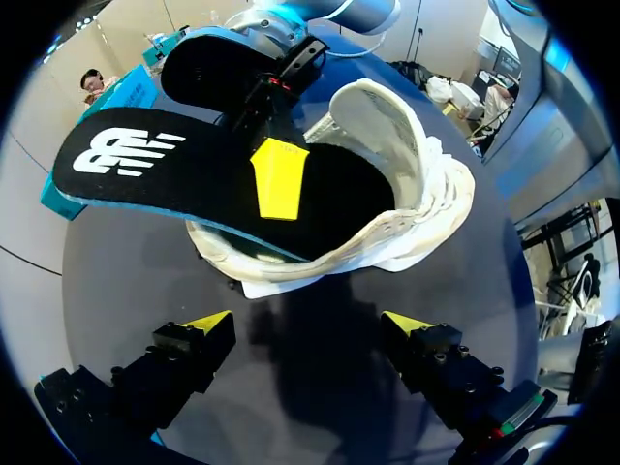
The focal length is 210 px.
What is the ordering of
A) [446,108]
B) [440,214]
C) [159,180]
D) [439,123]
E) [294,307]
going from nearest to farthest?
[159,180] → [440,214] → [294,307] → [439,123] → [446,108]

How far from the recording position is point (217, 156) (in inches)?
3.62

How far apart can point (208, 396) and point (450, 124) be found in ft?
1.872

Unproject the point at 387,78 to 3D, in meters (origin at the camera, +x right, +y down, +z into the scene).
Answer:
(0.175, -0.351, 0.328)

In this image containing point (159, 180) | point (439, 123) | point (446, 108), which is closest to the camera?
point (159, 180)

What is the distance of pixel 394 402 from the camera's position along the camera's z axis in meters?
0.153

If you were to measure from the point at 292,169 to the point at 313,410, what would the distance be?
0.222 metres

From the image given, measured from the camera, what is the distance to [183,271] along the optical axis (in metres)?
0.210

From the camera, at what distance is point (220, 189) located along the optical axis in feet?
0.289

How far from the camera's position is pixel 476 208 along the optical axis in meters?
0.220

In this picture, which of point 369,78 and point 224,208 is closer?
point 224,208

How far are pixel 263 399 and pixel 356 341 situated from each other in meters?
0.118

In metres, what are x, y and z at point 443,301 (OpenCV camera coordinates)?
(0.152, 0.073, 0.186)

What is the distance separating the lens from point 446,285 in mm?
192

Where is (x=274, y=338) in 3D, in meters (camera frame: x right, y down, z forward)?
(-0.033, 0.101, 0.185)

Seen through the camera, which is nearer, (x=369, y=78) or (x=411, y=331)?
(x=411, y=331)

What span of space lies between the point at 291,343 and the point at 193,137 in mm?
190

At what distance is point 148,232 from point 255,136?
0.788 feet

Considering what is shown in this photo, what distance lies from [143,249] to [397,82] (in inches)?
22.34

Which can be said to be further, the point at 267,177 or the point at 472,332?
the point at 472,332

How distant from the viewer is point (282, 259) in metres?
0.127

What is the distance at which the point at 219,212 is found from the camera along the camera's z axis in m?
0.085

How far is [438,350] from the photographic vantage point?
58 mm
